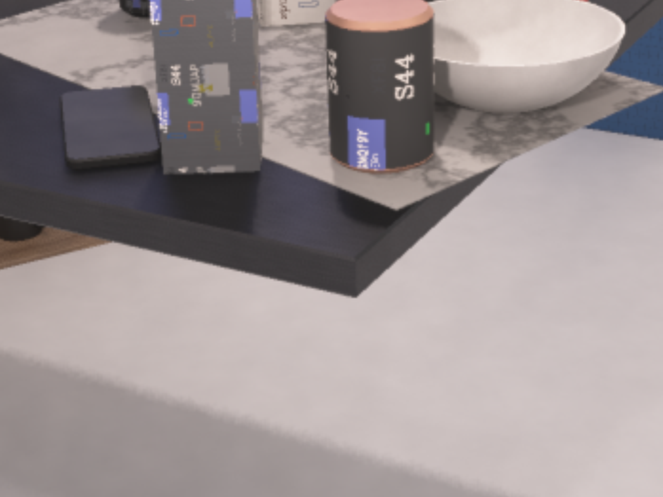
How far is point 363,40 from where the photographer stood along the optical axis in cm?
104.7

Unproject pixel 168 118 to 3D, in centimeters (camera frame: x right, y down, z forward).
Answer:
(-11.3, -9.0, 108.3)

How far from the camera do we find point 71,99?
1.220 m

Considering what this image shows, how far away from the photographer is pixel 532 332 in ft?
8.012

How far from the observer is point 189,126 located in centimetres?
108.5

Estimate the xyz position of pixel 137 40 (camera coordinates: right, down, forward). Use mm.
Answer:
(-170, -183, 1370)

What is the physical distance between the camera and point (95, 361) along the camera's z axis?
2.396 metres

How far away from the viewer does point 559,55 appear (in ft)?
4.097

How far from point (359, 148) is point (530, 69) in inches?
5.51

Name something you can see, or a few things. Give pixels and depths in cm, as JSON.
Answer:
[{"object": "bowl", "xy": [519, 40], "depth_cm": 126.8}]

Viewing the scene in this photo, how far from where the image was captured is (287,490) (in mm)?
2084

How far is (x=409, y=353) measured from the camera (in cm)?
239.5
